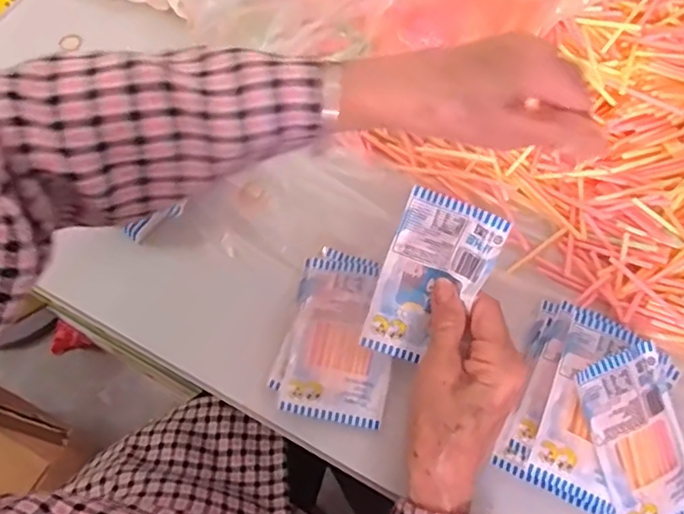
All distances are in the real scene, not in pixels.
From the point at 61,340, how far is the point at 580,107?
0.98 m

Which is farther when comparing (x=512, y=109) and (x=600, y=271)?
(x=600, y=271)

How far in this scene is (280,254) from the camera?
429 mm

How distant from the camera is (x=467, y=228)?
34.8cm

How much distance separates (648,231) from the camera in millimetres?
400

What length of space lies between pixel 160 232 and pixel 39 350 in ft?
2.50

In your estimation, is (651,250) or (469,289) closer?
(469,289)

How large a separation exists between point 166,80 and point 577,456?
0.30m

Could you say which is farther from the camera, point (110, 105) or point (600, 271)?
point (600, 271)

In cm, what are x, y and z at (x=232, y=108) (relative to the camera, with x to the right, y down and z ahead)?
(-5.3, -7.2, 29.1)

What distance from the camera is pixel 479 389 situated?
1.034 feet

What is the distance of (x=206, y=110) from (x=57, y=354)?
910 mm

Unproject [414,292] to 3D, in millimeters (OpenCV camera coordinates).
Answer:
(45, 22, 366)

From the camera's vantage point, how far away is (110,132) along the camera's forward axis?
28.7 centimetres

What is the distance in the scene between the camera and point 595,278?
39.7 centimetres

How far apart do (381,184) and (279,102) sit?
0.15 m

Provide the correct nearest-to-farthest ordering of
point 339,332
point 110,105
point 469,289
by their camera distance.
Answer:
point 110,105, point 469,289, point 339,332

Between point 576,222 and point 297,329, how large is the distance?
21.2 cm

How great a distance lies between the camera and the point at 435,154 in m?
0.45

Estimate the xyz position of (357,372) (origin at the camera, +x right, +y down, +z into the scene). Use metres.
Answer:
(0.010, 0.074, 0.377)

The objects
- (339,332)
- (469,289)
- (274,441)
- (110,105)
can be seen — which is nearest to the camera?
(110,105)

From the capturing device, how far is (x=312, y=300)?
39.4 cm

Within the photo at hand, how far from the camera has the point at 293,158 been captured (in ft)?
1.45
